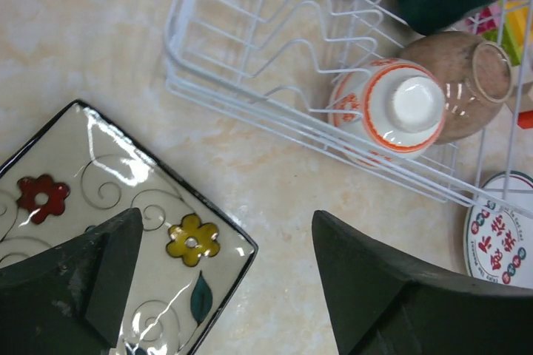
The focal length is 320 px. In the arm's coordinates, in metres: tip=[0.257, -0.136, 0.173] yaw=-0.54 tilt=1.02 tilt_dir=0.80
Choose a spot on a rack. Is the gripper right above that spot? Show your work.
Rack: pixel (261, 53)
Going straight down, the gripper lands at: (167, 216)
Gap right in the image ≈ 0.098 m
Gap up in the image ≈ 0.172 m
Image right, in the arm's axes = (cos(yaw), sin(yaw)) = (cos(-0.54), sin(-0.54)) = (0.858, -0.514)
Image up, in the arm's axes = (-sin(yaw), cos(yaw)) = (0.514, 0.858)
Move = gap right · image right + gap up · image up = 0.098 · (0.858, -0.514) + 0.172 · (0.514, 0.858) = (0.172, 0.097) m
New position = tip + move = (0.257, -0.136) + (0.172, 0.097) = (0.429, -0.039) m
Distance to move = √(0.172² + 0.097²) = 0.197 m
Lined up (within 0.02 m)? 0.197 ≥ 0.02, so no
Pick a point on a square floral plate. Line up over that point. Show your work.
Square floral plate: pixel (82, 174)
Going straight down, the gripper lands at: (167, 216)
Gap right in the image ≈ -0.072 m
Gap up in the image ≈ 0.034 m
Image right, in the arm's axes = (cos(yaw), sin(yaw)) = (cos(-0.54), sin(-0.54)) = (0.858, -0.514)
Image up, in the arm's axes = (-sin(yaw), cos(yaw)) = (0.514, 0.858)
Move = gap right · image right + gap up · image up = -0.072 · (0.858, -0.514) + 0.034 · (0.514, 0.858) = (-0.044, 0.066) m
New position = tip + move = (0.257, -0.136) + (-0.044, 0.066) = (0.213, -0.070) m
Distance to move = √((-0.044)² + 0.066²) = 0.079 m
Already lined up (within 0.02 m)? 0.079 ≥ 0.02, so no
